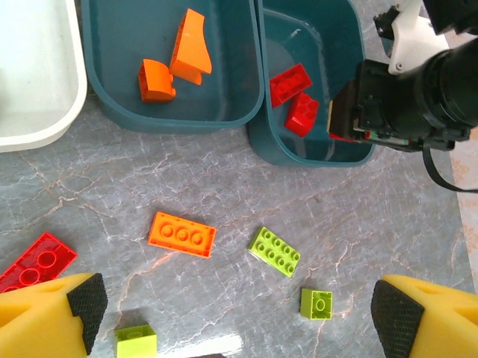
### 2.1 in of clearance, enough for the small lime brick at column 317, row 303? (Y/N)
Y

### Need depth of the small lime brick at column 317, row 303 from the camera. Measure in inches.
13.5

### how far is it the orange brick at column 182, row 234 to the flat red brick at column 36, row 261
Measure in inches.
4.9

